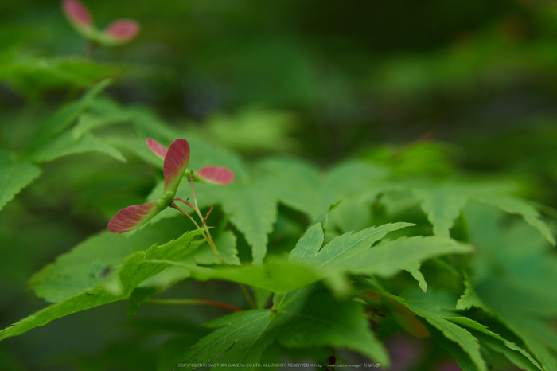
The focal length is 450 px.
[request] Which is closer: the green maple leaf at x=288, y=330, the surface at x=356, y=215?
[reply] Closer: the green maple leaf at x=288, y=330
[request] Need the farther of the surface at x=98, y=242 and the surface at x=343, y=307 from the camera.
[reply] It would be the surface at x=98, y=242.
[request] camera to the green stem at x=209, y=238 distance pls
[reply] I'd estimate 4.6 inches.
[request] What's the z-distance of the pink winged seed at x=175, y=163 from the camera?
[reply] Close to 4.2 inches.
